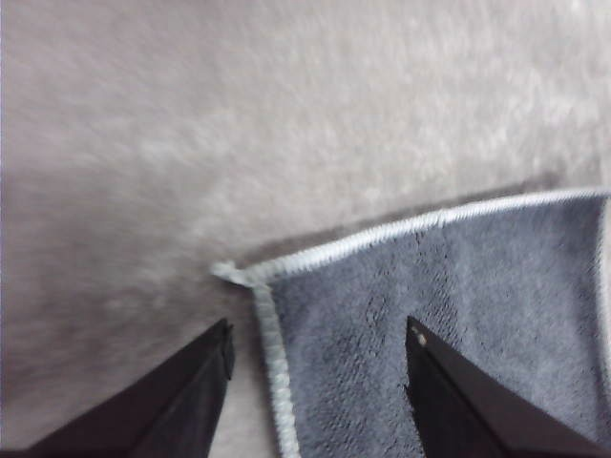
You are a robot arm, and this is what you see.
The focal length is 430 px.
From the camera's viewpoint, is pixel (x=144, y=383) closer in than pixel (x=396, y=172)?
Yes
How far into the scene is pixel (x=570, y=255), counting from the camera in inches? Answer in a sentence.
Judging by eye, pixel (x=570, y=255) is 10 inches from the camera.
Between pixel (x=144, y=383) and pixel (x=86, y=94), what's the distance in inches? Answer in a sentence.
Taking depth into account, pixel (x=144, y=383) and pixel (x=86, y=94) are 3 inches apart.
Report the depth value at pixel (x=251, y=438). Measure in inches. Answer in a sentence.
The depth of pixel (x=251, y=438) is 5 inches.
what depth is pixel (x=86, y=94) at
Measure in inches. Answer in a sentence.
The camera sees pixel (x=86, y=94) at a depth of 5 inches.
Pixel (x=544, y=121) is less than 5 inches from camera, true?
No
